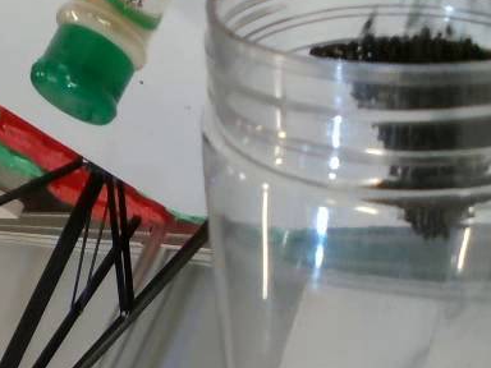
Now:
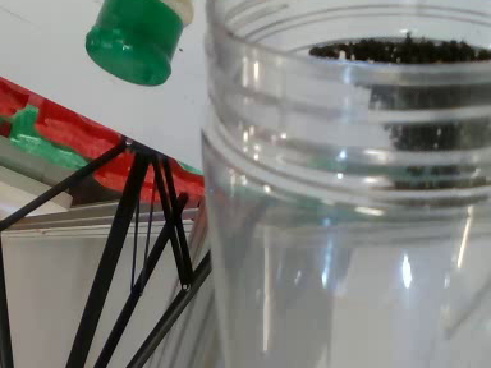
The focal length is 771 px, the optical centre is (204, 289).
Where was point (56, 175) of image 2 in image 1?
[10, 181]
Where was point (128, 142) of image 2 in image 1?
[84, 160]
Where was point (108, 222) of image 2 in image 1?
[57, 234]
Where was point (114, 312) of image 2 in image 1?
[51, 327]
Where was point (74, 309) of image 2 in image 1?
[13, 317]
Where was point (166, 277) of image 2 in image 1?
[108, 300]
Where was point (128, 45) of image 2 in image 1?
[74, 82]
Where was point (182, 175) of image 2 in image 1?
[136, 198]
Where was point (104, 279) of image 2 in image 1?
[43, 294]
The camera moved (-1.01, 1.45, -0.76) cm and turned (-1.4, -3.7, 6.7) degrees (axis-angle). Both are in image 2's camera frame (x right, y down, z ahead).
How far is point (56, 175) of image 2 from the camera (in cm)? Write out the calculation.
Match in image 1: (10, 181)
Lens distortion: small
Without the rotation = (10, 181) rotated by (1.4, 3.7, -6.7) degrees = (49, 184)
Shift in y = 184 - 175 = 9 px, too small to triangulate
Depth ~ 127.5 cm
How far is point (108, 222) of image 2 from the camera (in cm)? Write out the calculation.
Match in image 1: (57, 234)
Lens distortion: small
Without the rotation = (57, 234) rotated by (1.4, 3.7, -6.7) degrees = (101, 230)
Shift in y = 230 - 222 = 8 px, too small to triangulate
Depth ~ 156.2 cm
